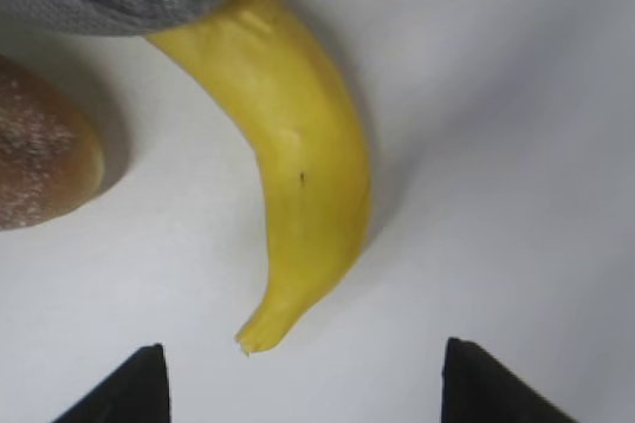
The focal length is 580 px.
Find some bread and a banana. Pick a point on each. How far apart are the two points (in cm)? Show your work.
Bread: at (14, 153), depth: about 16.6 cm
Banana: at (251, 52), depth: about 16.9 cm
Difference across the image: about 7.3 cm
Depth difference = 16.9 - 16.6 = 0.3 cm
Distance = sqrt(difference across the image^2 + depth difference^2) = sqrt(7.3^2 + 0.3^2) = 7.3 cm
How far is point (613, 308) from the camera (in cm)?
21.9
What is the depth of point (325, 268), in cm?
18.6
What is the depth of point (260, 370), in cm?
22.4
